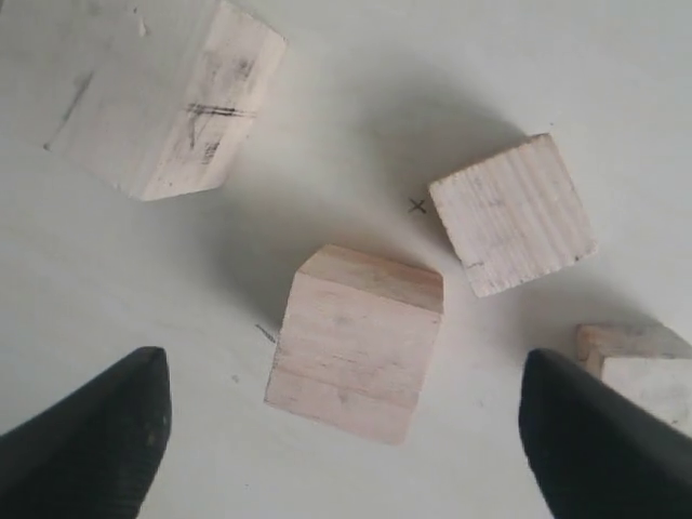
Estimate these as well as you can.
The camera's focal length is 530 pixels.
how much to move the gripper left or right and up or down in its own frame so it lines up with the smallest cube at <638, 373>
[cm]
right: 11.9, then down: 5.4
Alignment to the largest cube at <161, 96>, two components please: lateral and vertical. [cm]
left: 6.4, then up: 5.2
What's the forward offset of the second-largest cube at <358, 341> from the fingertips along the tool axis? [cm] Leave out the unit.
8.1
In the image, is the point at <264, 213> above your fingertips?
yes
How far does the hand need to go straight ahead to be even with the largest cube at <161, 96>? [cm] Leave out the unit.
9.8
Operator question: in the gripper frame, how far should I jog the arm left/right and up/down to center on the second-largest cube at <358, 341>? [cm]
right: 0.7, then down: 3.9
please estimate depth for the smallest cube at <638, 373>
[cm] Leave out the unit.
21.6
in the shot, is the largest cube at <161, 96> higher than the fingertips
yes
